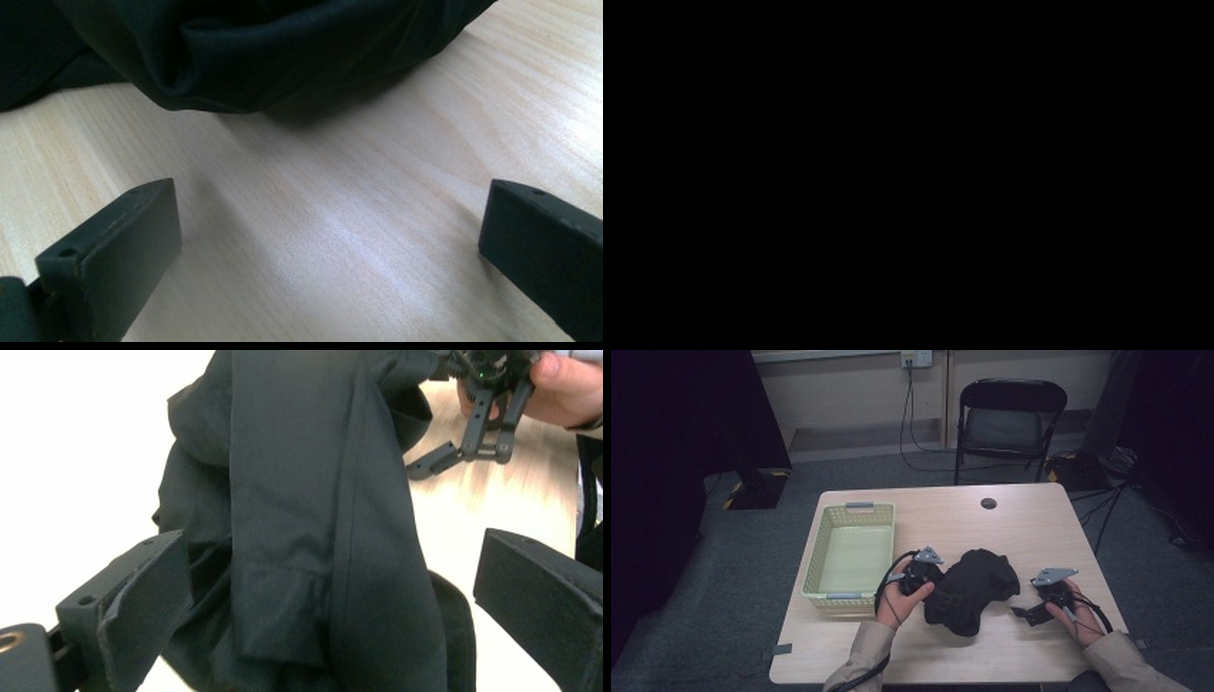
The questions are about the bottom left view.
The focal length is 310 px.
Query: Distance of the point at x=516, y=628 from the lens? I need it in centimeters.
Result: 7.9
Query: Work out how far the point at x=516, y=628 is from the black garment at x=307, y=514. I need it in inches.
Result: 2.7
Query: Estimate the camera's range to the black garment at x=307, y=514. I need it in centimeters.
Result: 11.2
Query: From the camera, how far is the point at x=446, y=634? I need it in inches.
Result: 6.8
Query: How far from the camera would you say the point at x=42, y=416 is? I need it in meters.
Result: 0.219
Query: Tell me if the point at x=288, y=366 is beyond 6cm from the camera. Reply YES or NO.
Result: YES
